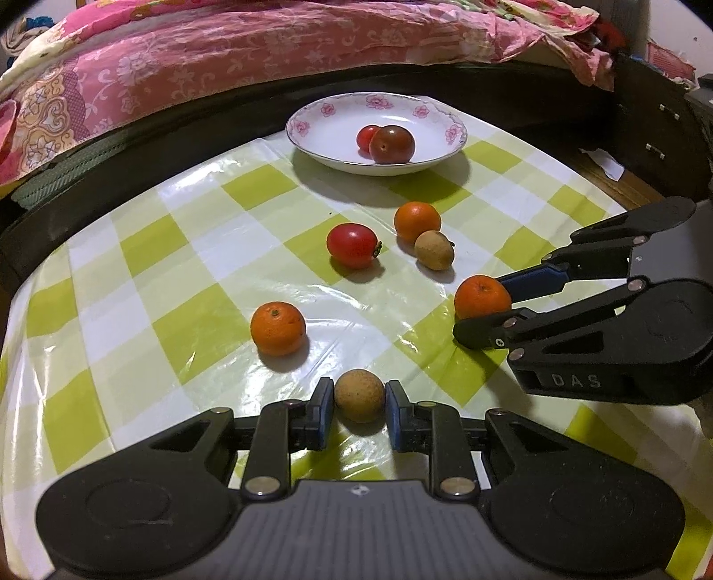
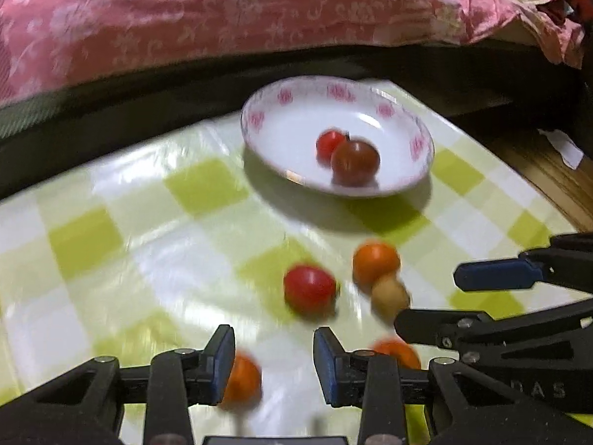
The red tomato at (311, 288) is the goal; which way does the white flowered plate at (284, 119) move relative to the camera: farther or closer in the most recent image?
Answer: closer
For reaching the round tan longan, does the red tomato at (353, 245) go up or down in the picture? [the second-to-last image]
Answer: down
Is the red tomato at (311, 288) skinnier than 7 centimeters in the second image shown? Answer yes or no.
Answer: yes
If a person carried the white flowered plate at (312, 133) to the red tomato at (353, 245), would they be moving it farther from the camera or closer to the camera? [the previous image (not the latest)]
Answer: closer
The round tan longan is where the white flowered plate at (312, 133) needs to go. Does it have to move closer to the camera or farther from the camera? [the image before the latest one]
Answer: closer
